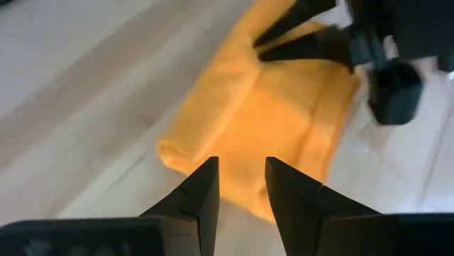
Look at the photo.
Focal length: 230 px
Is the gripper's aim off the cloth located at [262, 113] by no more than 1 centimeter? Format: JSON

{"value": false}

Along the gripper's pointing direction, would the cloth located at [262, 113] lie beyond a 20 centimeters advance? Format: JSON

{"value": false}

